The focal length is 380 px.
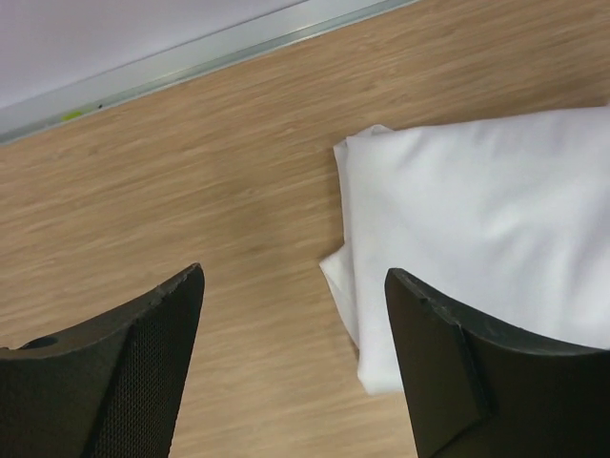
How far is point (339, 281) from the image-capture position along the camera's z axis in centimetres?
27.8

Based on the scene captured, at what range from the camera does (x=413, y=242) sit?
0.856 feet

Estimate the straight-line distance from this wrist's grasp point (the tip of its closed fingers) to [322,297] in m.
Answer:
0.147

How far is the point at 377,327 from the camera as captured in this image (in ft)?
0.825

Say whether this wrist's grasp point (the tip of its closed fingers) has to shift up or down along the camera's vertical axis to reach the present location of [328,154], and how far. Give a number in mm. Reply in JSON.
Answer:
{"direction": "up", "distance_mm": 78}

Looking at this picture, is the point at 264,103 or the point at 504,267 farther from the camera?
the point at 264,103

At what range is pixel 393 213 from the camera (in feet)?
0.879

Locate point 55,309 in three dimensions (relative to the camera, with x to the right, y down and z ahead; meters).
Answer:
(-0.213, 0.067, 0.315)

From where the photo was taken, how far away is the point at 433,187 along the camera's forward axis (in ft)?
0.865

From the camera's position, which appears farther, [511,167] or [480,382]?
[511,167]

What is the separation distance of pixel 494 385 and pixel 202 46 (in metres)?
0.311

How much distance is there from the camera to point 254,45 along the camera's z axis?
29.7 centimetres

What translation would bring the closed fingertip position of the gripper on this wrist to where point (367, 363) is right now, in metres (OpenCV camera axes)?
(0.045, 0.070, 0.101)

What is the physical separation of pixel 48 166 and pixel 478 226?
1.142ft

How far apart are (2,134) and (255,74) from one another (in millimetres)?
226

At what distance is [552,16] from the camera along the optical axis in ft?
0.903

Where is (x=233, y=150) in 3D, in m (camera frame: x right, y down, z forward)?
(-0.058, -0.065, 0.300)

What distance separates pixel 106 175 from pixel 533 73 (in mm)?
346

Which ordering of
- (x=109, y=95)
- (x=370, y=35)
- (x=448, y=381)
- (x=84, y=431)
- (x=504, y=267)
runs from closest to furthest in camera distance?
(x=84, y=431), (x=448, y=381), (x=504, y=267), (x=370, y=35), (x=109, y=95)

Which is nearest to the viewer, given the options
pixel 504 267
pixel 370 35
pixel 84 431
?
pixel 84 431

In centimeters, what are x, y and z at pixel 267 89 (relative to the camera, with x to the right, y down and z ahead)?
(-3.1, -11.3, 29.7)

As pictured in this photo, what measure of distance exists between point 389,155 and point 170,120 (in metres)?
0.179

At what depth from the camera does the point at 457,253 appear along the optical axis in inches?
10.07

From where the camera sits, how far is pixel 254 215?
0.977ft

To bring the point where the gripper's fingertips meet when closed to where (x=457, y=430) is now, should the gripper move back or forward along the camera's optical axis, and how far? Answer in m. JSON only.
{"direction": "back", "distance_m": 0.064}

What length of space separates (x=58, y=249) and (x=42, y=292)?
0.130 feet

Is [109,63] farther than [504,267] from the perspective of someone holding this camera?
Yes
